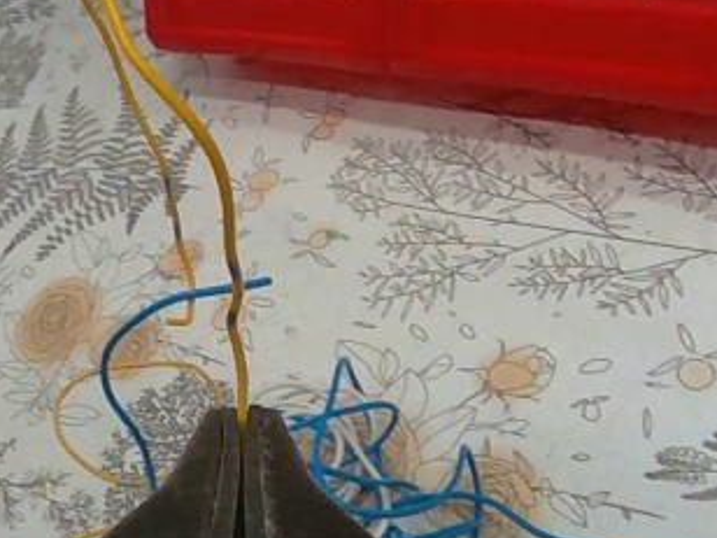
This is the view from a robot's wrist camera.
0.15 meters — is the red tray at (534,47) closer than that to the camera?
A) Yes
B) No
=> B
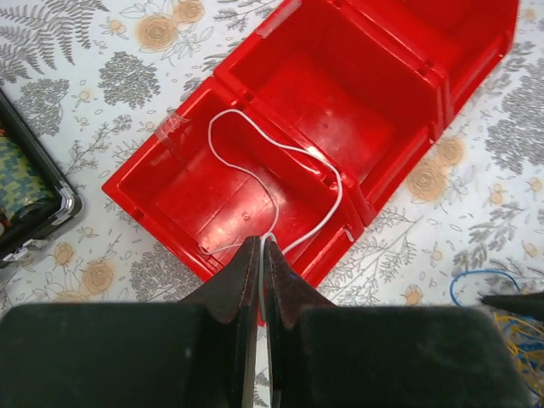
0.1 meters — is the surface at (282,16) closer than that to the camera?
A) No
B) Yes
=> A
